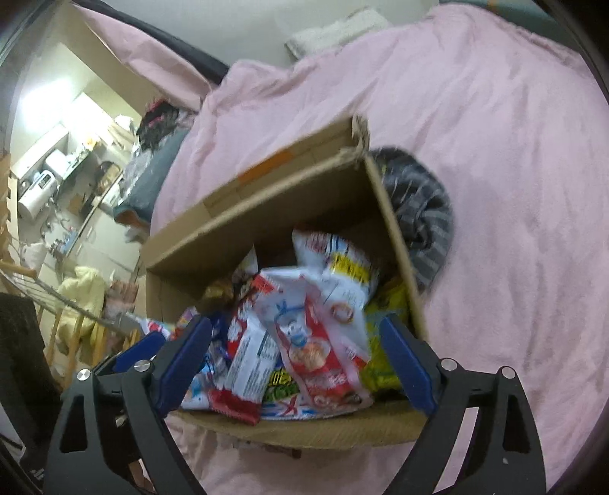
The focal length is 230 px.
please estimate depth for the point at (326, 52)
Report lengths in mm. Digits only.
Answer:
736
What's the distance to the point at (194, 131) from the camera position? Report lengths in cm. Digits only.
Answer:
61.8
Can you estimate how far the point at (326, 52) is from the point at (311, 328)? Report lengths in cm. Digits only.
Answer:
109.9
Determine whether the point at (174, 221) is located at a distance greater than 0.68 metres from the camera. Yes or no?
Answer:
No.
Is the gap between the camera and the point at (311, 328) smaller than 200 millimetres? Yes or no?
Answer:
Yes.
